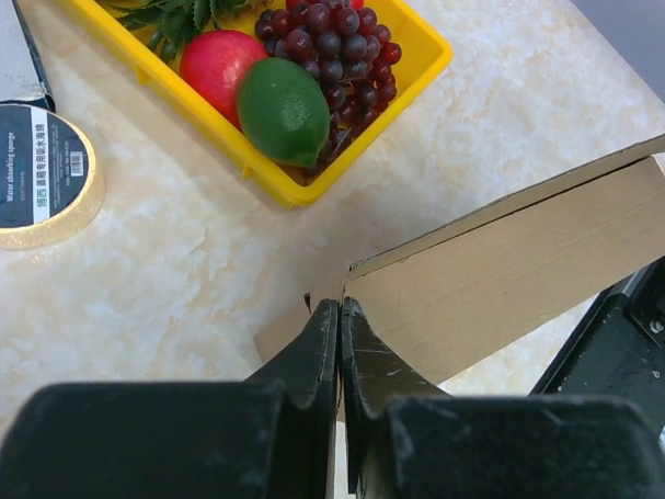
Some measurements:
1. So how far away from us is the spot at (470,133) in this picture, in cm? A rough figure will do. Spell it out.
Forty-nine centimetres.
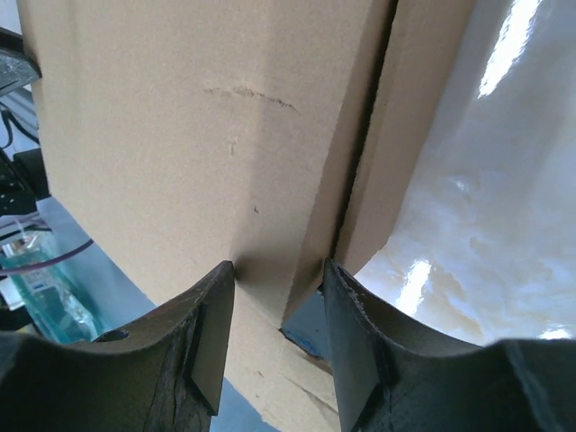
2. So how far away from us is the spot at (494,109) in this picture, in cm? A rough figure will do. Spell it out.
Fifteen centimetres.
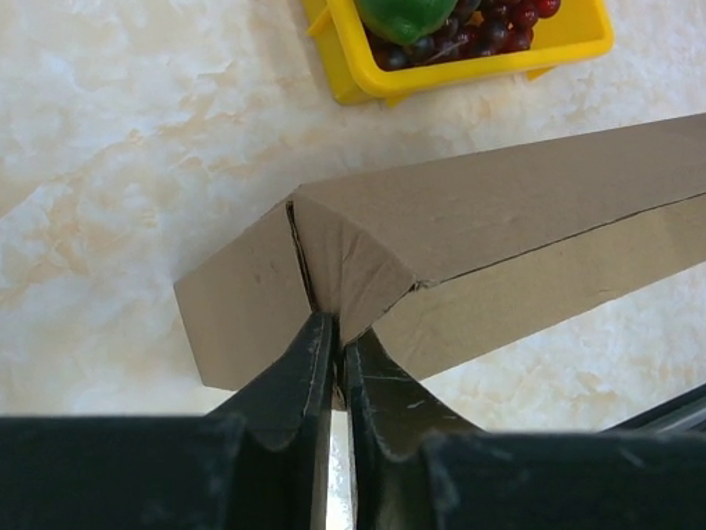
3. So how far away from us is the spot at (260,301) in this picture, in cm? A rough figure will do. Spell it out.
Nineteen centimetres.
